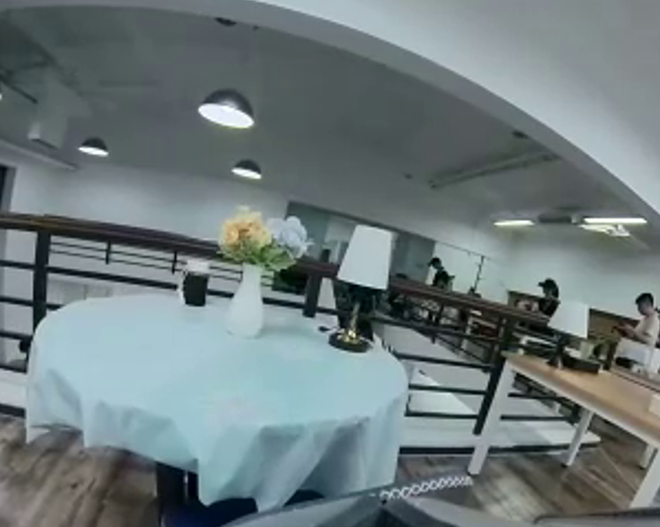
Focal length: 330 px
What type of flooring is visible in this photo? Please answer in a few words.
Wood-look plank flooring
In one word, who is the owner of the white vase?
Unknown
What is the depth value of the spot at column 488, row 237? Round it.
6.2 meters
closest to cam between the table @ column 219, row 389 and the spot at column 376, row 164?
the table @ column 219, row 389
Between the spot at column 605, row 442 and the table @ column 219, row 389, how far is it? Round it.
3.5 meters
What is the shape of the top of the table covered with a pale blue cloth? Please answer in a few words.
Round
